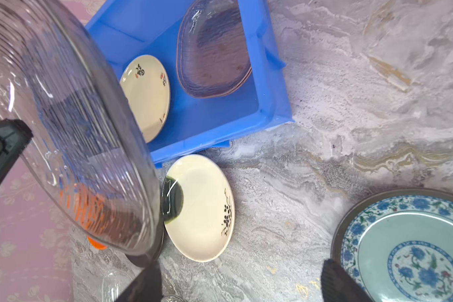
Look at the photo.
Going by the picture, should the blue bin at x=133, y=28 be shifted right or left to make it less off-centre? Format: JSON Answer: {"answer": "right"}
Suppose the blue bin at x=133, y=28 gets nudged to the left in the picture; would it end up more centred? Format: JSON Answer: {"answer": "no"}
